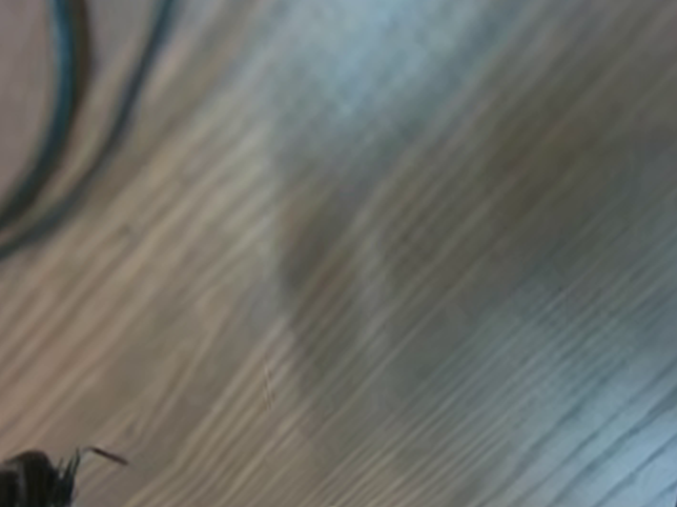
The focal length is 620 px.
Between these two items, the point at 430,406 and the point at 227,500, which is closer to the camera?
the point at 430,406

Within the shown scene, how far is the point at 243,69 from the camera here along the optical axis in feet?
0.56

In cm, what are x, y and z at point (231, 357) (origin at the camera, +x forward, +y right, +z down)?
(19.7, -3.3, 3.3)

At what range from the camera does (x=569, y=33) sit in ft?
0.48

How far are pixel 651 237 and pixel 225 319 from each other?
12.4 cm

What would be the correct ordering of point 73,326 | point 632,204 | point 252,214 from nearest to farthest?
1. point 632,204
2. point 252,214
3. point 73,326

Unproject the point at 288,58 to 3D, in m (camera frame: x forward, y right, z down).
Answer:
(0.166, -0.013, -0.052)

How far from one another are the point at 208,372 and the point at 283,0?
114 millimetres

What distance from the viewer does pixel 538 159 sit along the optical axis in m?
0.16

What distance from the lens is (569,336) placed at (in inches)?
6.66

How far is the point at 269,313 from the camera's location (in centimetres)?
18.9

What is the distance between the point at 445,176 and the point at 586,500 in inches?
4.27

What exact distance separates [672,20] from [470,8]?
0.05 meters

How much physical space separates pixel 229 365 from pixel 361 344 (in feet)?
0.14

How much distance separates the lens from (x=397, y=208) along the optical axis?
170 millimetres

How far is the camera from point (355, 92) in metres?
0.16

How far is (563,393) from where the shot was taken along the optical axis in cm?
17.4

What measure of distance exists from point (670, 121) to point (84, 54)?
15.8cm

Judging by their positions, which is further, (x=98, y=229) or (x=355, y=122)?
(x=98, y=229)

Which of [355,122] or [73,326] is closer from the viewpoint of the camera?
[355,122]

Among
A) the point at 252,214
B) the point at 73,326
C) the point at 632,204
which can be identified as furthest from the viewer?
the point at 73,326

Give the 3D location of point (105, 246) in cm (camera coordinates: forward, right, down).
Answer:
(19.6, -7.2, -0.2)

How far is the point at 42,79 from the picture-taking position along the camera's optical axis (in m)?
0.18
